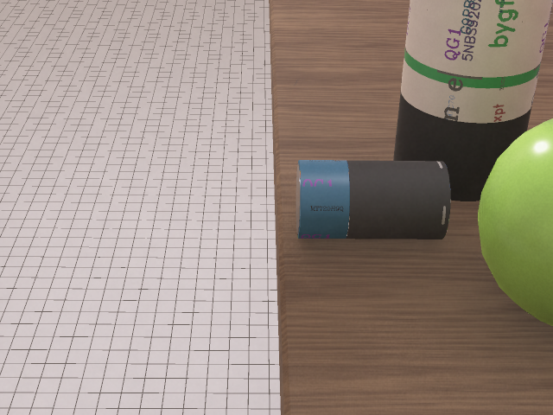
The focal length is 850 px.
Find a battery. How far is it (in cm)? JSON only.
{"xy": [372, 200], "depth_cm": 34.3}
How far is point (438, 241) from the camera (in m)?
0.363
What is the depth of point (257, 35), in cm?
305.7
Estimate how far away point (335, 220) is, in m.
0.345
